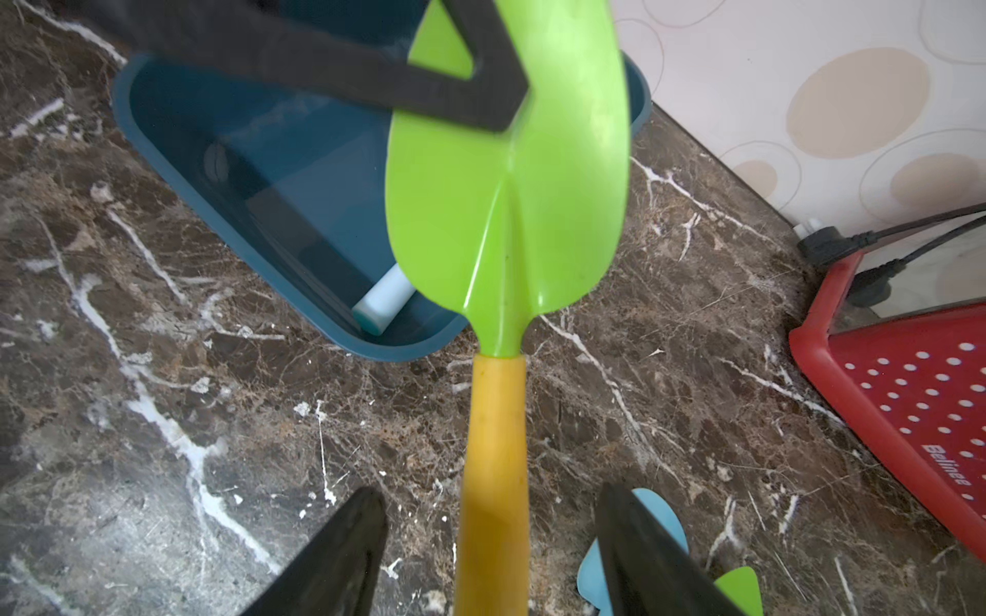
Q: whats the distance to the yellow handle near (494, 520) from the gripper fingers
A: 0.005m
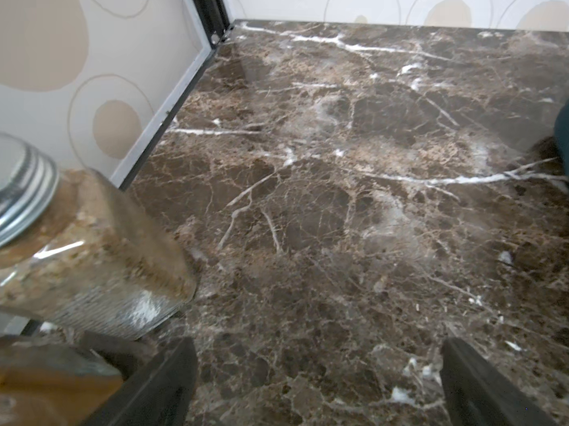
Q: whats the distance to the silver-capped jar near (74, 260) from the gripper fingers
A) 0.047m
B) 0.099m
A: B
